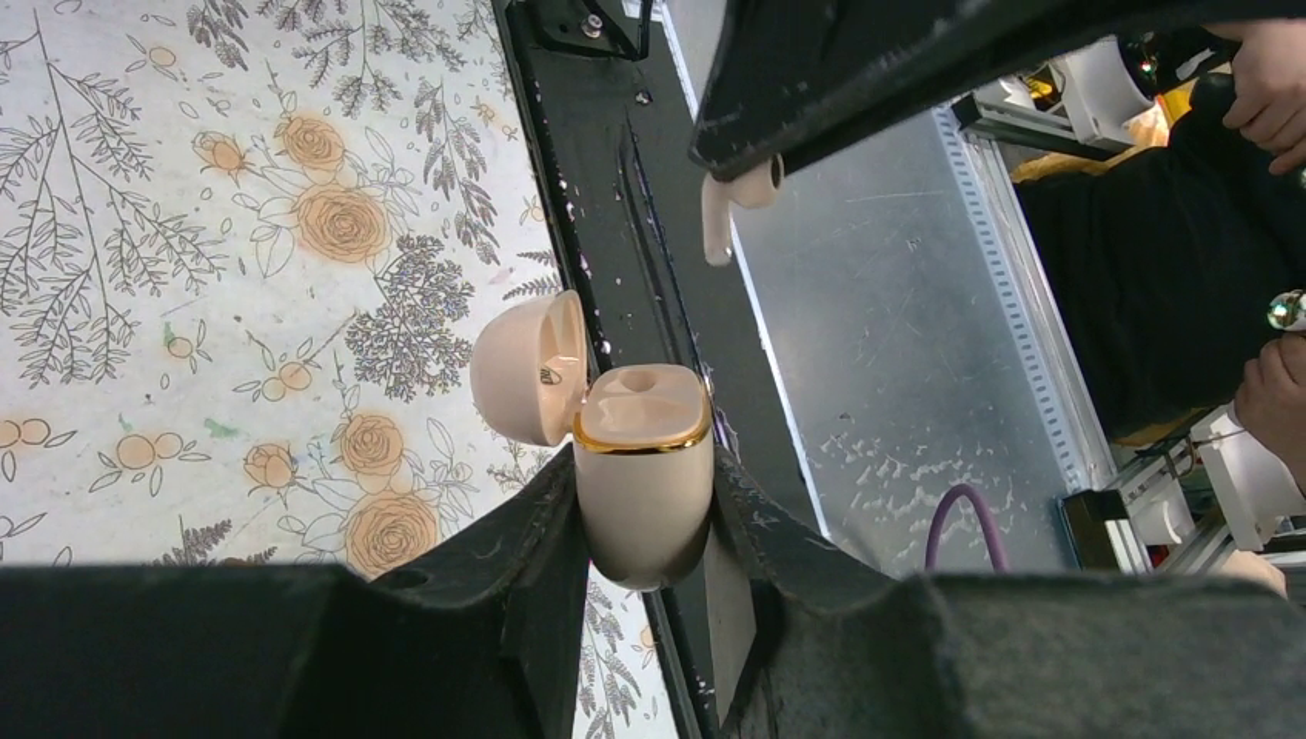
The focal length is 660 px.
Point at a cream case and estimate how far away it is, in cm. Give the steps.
Pixel: (636, 416)
Edge pixels: (519, 303), (703, 545)
Size in pixels = √((703 − 519)² + (545 − 303)²) = 304 px
Physical size ≈ 4.9 cm
Distance = focal length × physical size / size in pixels = 660 × 4.9 / 304 = 10.6 cm
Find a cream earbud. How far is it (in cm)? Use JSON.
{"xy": [750, 191], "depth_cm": 15.2}
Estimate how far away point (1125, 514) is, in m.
0.628
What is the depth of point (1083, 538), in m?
0.603
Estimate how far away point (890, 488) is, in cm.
47.5
